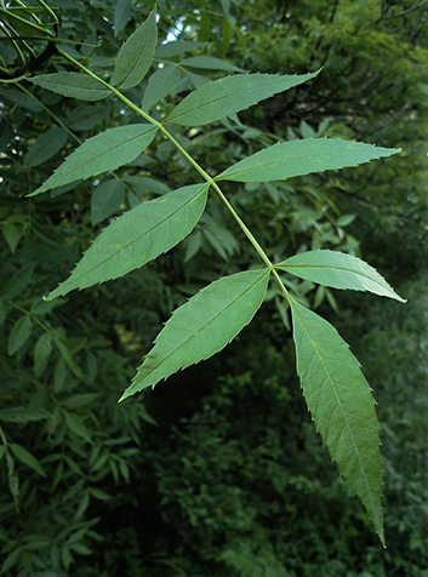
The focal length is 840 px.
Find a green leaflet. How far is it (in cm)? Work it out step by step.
Location: (340, 407)
Edges: (294, 301), (383, 543)
Span in pixels = sqrt((383 - 294)^2 + (543 - 301)^2) = 258 px
Actual span: about 7.1 cm
Depth = focal length * actual span / span in pixels = 840 * 7.1 / 258 = 23.1 cm
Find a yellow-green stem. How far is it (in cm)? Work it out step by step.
Location: (194, 165)
Edges: (61, 49), (289, 303)
Span in pixels = sqrt((289 - 61)^2 + (303 - 49)^2) = 341 px
Actual span: about 11.2 cm
Depth = focal length * actual span / span in pixels = 840 * 11.2 / 341 = 27.6 cm
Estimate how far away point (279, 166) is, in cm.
27.8
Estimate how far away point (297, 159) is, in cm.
27.5
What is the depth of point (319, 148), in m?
0.276
